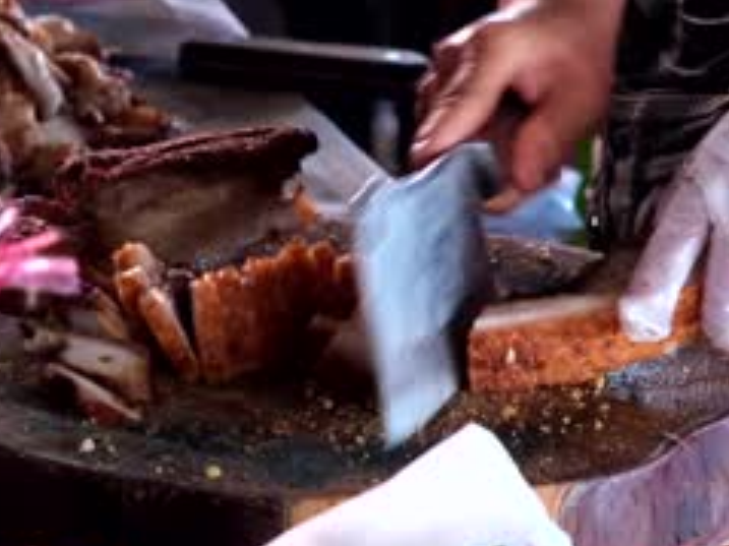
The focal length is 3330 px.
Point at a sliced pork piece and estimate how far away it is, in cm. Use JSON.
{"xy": [190, 193], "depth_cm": 188.6}
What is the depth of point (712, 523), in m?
1.724
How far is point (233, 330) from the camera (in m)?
1.789
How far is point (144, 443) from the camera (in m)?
1.699
